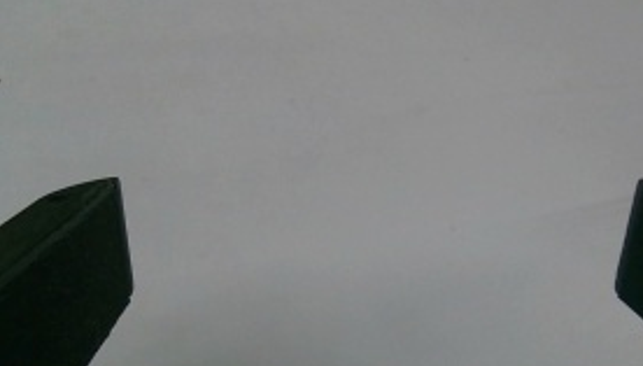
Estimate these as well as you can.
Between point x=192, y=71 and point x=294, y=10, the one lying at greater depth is point x=294, y=10.
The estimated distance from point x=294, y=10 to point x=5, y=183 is 19.6 centimetres.
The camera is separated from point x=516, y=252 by 21.5 centimetres.
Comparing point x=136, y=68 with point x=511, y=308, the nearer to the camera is point x=511, y=308.
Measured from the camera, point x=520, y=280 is 20.5 centimetres away.
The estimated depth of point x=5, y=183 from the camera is 20.5 centimetres.
